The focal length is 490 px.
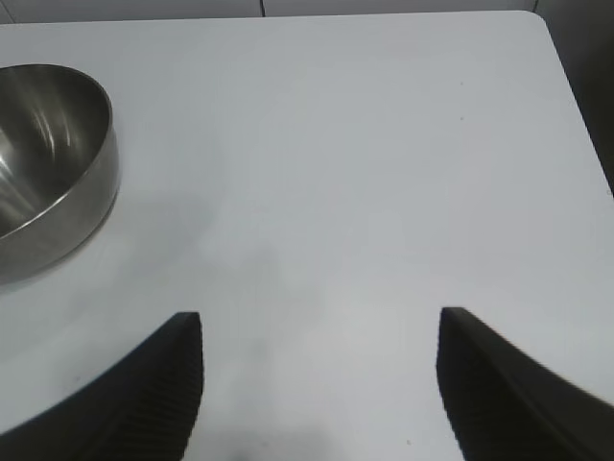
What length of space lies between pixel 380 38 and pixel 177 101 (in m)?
0.255

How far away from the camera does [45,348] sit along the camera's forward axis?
0.348 m

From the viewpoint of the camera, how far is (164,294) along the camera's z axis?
0.375 m

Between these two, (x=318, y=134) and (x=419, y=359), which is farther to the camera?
(x=318, y=134)

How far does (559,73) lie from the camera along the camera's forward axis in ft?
1.790

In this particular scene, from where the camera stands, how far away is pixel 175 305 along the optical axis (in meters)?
0.368

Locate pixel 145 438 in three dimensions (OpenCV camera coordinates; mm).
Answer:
(-28, 37, 85)

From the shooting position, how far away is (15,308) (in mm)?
369

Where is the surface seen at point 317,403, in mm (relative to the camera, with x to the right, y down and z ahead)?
(4, 119, 319)

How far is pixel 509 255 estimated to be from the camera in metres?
0.390

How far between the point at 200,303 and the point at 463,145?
28.6 centimetres

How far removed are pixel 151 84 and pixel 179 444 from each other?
0.509 meters

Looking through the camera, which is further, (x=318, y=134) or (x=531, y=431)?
(x=318, y=134)

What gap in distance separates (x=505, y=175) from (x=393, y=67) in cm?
19.2

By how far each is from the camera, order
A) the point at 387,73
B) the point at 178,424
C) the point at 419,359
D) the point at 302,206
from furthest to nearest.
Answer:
the point at 387,73
the point at 302,206
the point at 419,359
the point at 178,424

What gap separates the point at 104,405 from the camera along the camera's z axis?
0.078 metres

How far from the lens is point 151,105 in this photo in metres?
0.526
